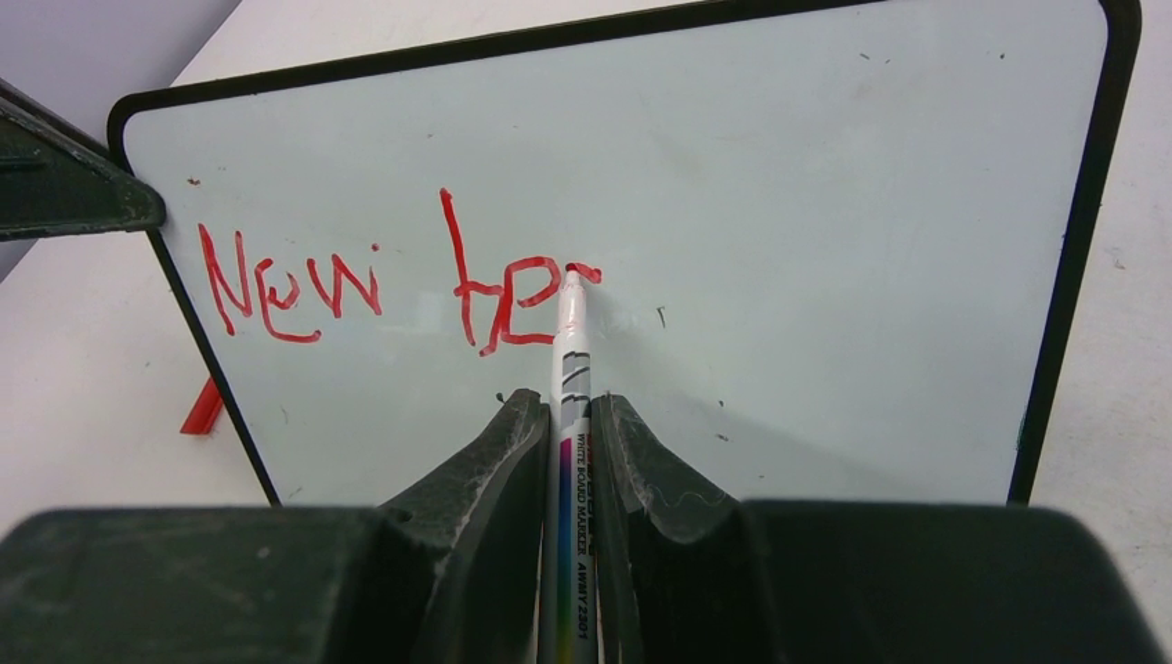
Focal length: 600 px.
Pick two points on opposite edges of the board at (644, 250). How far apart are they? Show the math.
Real size ~ 30.2 cm
Opposite edges: (159, 252), (1087, 250)
Apparent size = sqrt((1087 - 159)**2 + (252 - 250)**2) = 928 px
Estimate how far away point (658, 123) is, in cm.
16.2
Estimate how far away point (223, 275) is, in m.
0.227
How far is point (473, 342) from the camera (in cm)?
21.2
